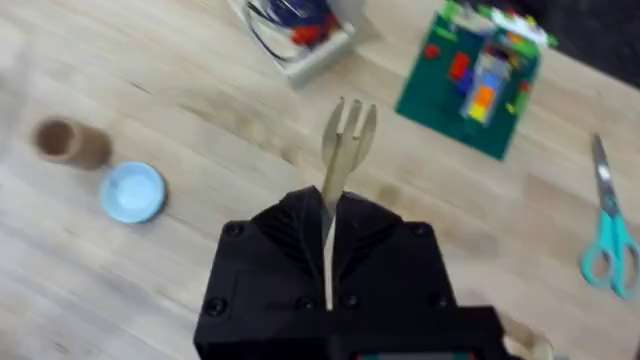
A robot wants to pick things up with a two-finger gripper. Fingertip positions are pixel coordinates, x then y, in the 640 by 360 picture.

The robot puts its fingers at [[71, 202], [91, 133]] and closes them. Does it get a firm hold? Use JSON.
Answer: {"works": false, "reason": "finger_hits_object"}

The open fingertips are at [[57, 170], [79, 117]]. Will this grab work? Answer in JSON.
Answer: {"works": true}

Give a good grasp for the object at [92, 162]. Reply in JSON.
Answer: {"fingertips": [[59, 173], [85, 116]]}

